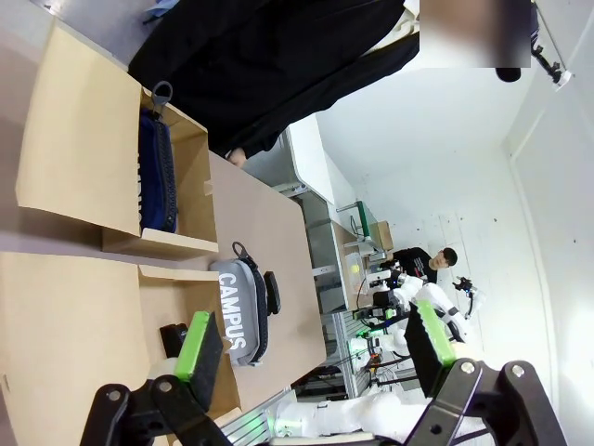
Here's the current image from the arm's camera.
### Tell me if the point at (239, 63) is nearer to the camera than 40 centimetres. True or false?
false

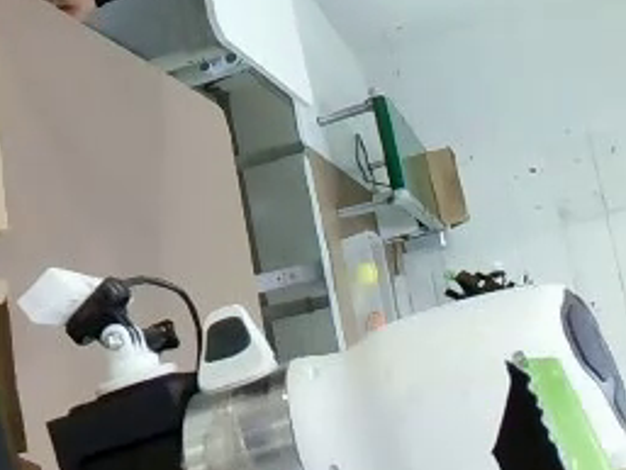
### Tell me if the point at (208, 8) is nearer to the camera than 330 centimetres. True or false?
true

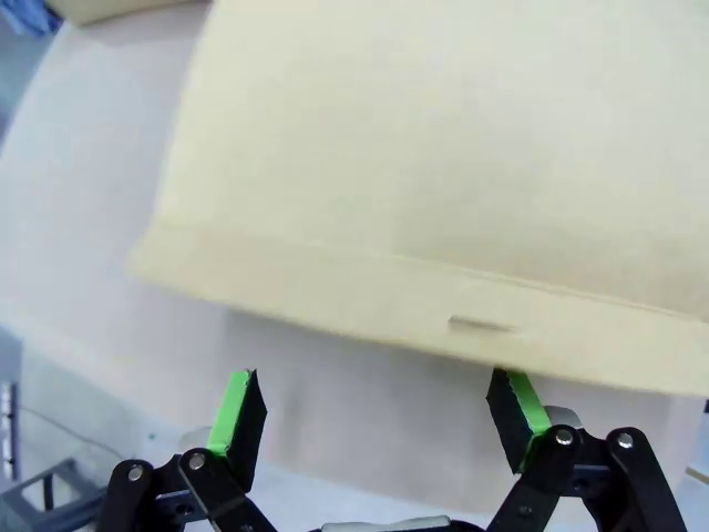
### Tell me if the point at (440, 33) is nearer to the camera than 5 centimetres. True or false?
false

